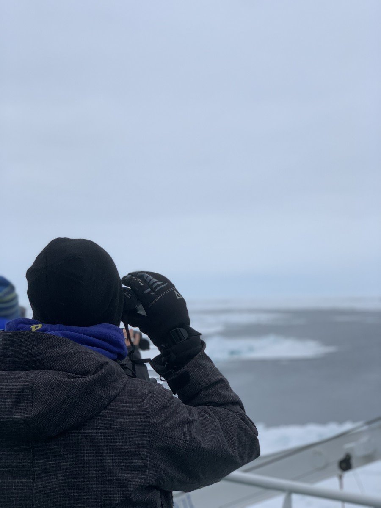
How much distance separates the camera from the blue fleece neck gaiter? 5.3 feet
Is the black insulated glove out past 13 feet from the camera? no
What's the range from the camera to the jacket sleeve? 5.3 feet
